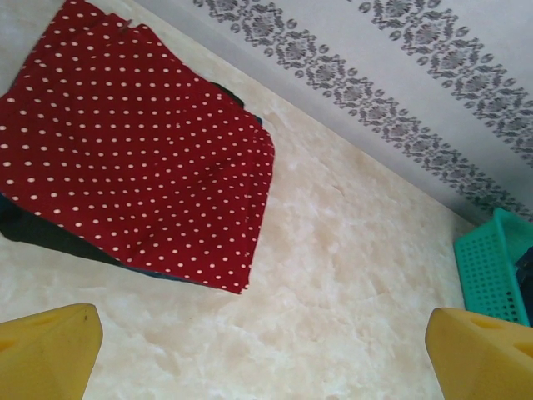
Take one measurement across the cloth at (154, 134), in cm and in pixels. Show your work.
True size: about 18.0 cm
Edge pixels: (94, 245), (190, 71)
Size in pixels = sqrt((190 - 94)^2 + (245 - 71)^2) = 199 px
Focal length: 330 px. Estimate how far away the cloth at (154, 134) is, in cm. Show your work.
Distance from the camera = focal length * true size / size in pixels = 330 * 18.0 / 199 = 29.8 cm
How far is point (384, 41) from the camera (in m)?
0.451
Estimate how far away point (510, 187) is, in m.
0.656
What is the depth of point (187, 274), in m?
0.277
